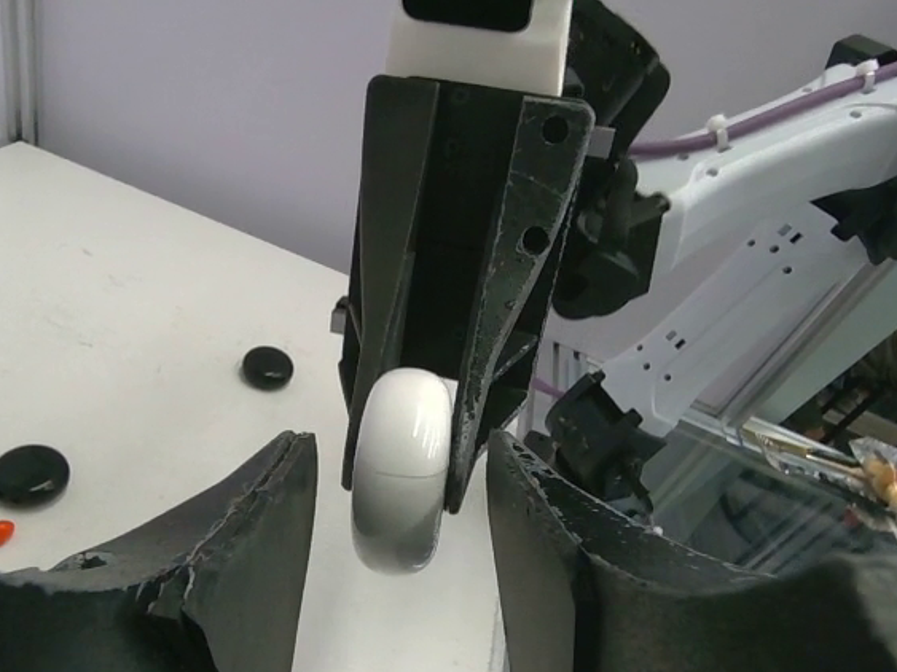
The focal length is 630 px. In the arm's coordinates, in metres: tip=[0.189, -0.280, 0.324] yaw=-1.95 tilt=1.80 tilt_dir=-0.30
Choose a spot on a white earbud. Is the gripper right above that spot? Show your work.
White earbud: pixel (400, 470)
Spot straight below the gripper: (399, 444)
Offset right in the image ≈ -0.002 m
Offset up in the image ≈ -0.018 m
Image right, in the arm's axes = (cos(yaw), sin(yaw)) = (cos(-1.95), sin(-1.95)) = (-0.370, -0.929)
Image up, in the arm's axes = (-sin(yaw), cos(yaw)) = (0.929, -0.370)
Move = offset right × image right + offset up × image up = -0.002 × (-0.370, -0.929) + (-0.018) × (0.929, -0.370) = (-0.016, 0.009) m
Goal = tip + move = (0.189, -0.280) + (-0.016, 0.009) = (0.173, -0.271) m
Length of the move = √((-0.016)² + 0.009²) = 0.018 m
Lined up (within 0.02 m)? 0.018 < 0.02, so yes
